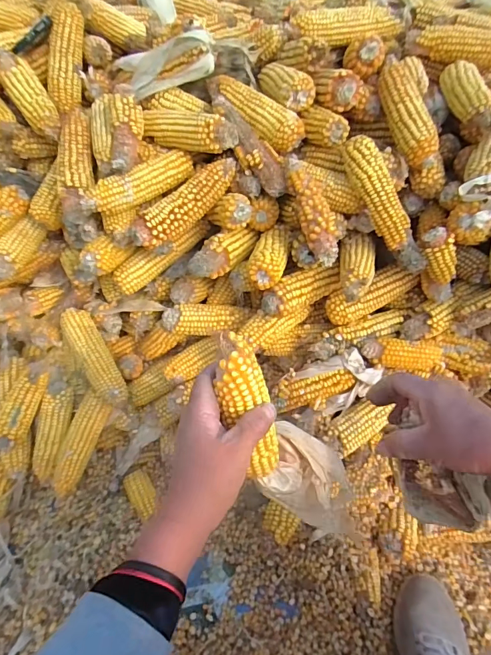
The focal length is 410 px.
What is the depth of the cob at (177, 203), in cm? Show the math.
Opposite edges: (135, 243), (236, 166)
Real span ≈ 17.2 cm
Span in pixels = √((236 - 135)² + (243 - 166)²) = 127 px
Distance = focal length × real span / span in pixels = 410 × 17.2 / 127 = 55.5 cm
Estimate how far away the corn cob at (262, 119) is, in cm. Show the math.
Opposite edges: (218, 75), (298, 146)
Real span ≈ 15.1 cm
Span in pixels = √((298 - 218)² + (146 - 75)²) = 107 px
Distance = focal length × real span / span in pixels = 410 × 15.1 / 107 = 57.9 cm
